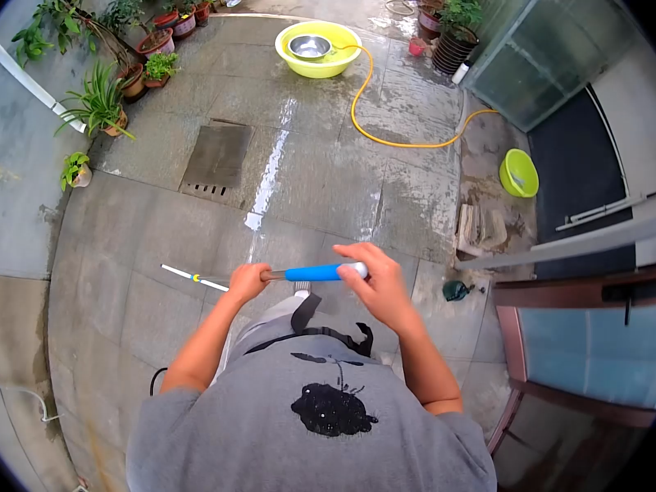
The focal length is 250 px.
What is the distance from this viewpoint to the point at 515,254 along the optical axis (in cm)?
158.5

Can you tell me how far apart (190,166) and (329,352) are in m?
1.628

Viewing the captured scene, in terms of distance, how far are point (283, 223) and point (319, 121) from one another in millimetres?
762

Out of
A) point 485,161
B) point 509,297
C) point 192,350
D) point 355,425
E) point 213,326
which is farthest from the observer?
point 485,161

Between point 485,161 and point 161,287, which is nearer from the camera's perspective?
point 161,287

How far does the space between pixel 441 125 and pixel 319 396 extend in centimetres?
201.6

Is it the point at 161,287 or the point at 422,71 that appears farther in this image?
the point at 422,71

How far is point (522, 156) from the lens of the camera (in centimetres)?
153.7

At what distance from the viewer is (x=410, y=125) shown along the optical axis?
161.7 cm

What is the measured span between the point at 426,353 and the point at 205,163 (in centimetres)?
165.3

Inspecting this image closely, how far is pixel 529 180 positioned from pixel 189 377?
7.822 ft

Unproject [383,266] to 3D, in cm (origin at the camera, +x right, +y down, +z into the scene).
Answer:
(7.5, 2.7, 33.1)

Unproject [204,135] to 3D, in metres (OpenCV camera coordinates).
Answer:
(-0.874, -0.777, 1.503)

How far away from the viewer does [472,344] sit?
1417 mm

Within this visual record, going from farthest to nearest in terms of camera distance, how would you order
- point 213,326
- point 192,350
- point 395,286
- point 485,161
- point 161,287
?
point 485,161, point 161,287, point 213,326, point 192,350, point 395,286

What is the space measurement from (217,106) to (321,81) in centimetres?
82.5

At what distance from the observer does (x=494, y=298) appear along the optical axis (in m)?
1.481

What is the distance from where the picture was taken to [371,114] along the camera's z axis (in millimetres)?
1621

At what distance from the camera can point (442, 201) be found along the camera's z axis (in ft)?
5.156

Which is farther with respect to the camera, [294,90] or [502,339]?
[294,90]

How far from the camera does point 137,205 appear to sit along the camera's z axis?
1365 millimetres

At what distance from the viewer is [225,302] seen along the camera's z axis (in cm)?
48.1

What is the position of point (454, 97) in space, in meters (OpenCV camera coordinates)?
(1.154, -1.295, 1.750)
